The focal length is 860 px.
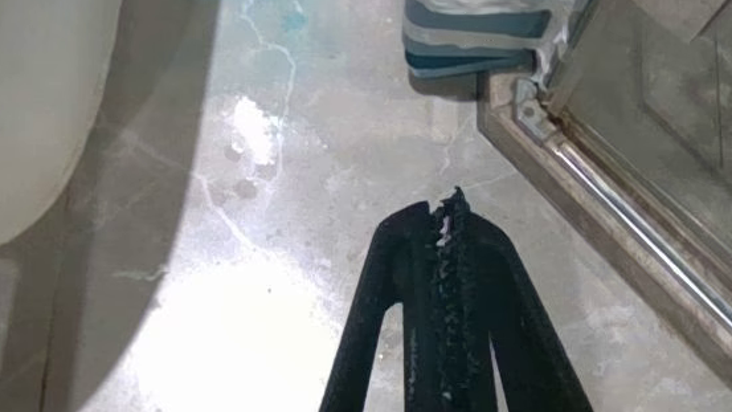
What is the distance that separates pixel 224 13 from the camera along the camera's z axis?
755 millimetres

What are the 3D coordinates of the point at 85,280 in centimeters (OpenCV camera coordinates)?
(-22.5, 6.0, 68.5)

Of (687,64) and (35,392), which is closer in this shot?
(687,64)

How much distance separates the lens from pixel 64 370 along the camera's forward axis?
2.180ft

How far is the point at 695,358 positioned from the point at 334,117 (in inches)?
13.61

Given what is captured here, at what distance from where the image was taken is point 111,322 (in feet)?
2.213

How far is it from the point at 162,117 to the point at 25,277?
17.2 centimetres

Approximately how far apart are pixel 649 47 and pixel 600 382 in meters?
0.268

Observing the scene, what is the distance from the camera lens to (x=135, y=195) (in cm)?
70.6

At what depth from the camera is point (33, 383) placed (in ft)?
2.168

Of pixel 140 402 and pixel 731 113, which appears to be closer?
pixel 731 113

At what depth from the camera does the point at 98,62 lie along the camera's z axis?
73.4 centimetres

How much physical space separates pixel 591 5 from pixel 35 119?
408 mm

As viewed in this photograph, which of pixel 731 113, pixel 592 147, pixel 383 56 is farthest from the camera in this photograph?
pixel 383 56

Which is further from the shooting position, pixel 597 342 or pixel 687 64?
pixel 597 342

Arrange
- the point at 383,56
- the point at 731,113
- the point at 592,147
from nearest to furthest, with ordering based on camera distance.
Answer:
the point at 731,113 < the point at 592,147 < the point at 383,56

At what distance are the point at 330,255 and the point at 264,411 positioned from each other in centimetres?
13.4

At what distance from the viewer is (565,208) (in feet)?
2.266

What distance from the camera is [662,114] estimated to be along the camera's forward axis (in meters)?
0.545

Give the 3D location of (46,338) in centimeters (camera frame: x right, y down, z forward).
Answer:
(-25.2, 10.5, 67.1)

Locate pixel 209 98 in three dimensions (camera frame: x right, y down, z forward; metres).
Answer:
(-0.131, -0.089, 0.731)

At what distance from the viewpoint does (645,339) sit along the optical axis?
25.97 inches

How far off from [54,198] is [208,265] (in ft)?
0.463
